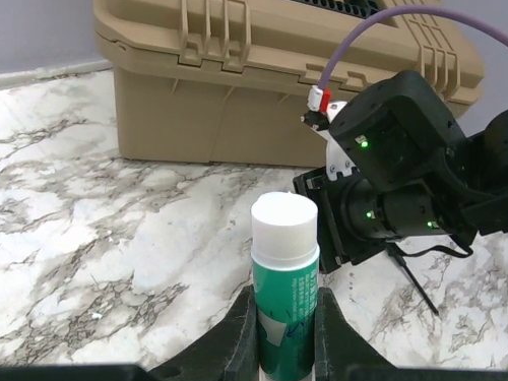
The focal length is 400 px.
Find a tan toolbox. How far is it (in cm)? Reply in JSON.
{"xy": [286, 79], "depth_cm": 40.1}
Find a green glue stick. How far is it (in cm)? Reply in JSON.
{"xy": [283, 252], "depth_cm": 10.4}
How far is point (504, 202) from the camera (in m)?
0.26
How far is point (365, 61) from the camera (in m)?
0.43
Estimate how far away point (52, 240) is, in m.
0.40
